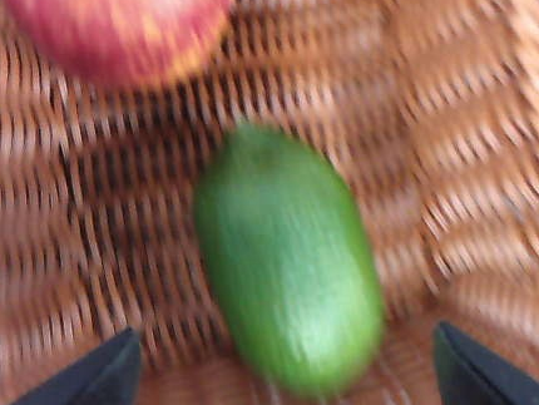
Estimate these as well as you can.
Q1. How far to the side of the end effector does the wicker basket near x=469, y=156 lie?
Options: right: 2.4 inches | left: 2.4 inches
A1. right: 2.4 inches

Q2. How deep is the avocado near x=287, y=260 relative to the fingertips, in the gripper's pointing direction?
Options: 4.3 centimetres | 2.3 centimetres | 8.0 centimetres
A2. 4.3 centimetres

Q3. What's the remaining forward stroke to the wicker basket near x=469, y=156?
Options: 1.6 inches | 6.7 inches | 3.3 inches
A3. 3.3 inches

